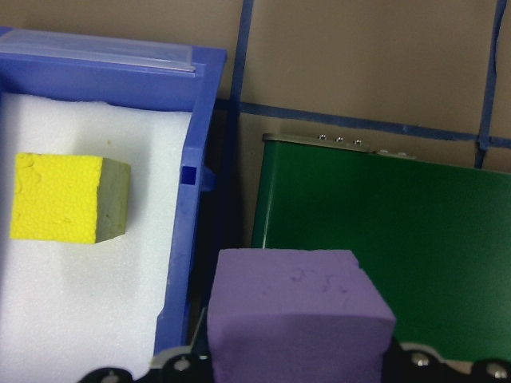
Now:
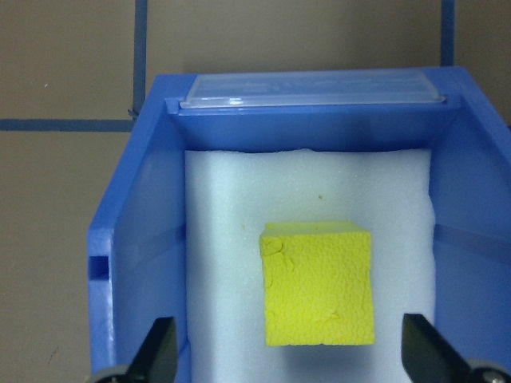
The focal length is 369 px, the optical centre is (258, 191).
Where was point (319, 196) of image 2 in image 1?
[108, 141]
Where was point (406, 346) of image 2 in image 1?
on the gripper
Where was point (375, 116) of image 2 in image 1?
[142, 77]
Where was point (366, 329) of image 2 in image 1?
[90, 231]
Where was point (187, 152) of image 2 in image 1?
[4, 94]
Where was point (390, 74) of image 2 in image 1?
[164, 47]
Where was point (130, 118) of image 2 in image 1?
out of view
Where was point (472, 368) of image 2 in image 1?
on the gripper
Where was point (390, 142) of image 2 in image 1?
[169, 103]
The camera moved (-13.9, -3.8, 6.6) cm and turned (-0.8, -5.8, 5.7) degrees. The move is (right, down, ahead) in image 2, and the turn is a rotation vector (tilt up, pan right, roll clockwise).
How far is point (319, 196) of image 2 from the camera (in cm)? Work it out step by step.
In image 1: (108, 141)
Lens distortion: small
With the camera's turn undone = (108, 141) rotated by (0.8, 5.8, -5.7) degrees = (145, 150)
Shift in x = 145 - 319 = -174 px
Pixels from centre = 145 - 258 = -113 px
Depth = (focal length * move right - pixels from centre * move ahead) / shift = (369 * (-13.9) - (-113) * 6.6) / (-174) = (-5129.1 - (-745.8)) / (-174) = -4383.3 / (-174) = 25.2 cm
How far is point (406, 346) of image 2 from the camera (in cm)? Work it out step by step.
In image 1: it moves with the camera, so can't triangulate
Depth by eye ~ 13.6 cm
